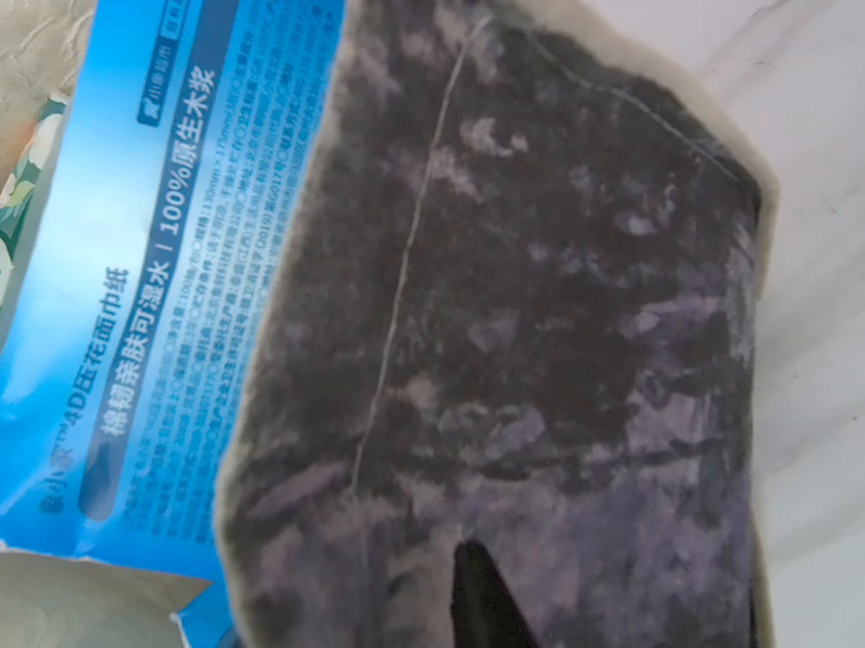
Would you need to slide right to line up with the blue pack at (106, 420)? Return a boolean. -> False
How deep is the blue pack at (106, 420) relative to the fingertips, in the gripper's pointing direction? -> Approximately 3.4 centimeters
